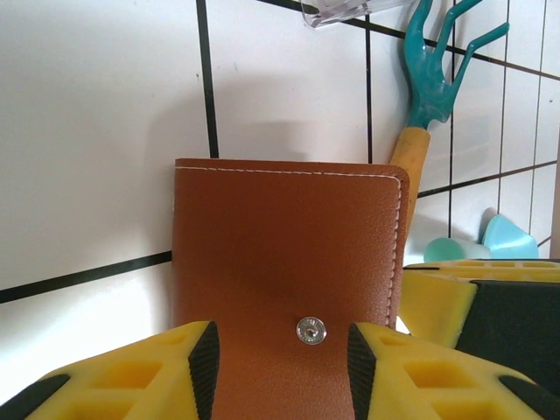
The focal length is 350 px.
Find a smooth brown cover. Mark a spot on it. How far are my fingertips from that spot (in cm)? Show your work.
Where the fingertips would meet: at (283, 338), depth ≈ 9.4 cm
Smooth brown cover: at (289, 246), depth ≈ 10.5 cm
Ahead = object depth - fingertip depth = 10.5 - 9.4 = 1.1 cm
Right of the fingertips ≈ 0.2 cm
Down from the fingertips ≈ -2.4 cm
Total distance = sqrt(ahead^2 + right^2 + down^2) = sqrt(1.1^2 + 0.2^2 + (-2.4)^2) = 2.6 cm
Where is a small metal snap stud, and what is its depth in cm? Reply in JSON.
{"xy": [311, 329], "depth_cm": 10.7}
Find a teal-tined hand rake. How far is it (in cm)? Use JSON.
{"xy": [433, 61], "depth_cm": 21.8}
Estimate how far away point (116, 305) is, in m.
0.12
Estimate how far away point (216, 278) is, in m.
0.11
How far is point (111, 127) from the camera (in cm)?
11.3
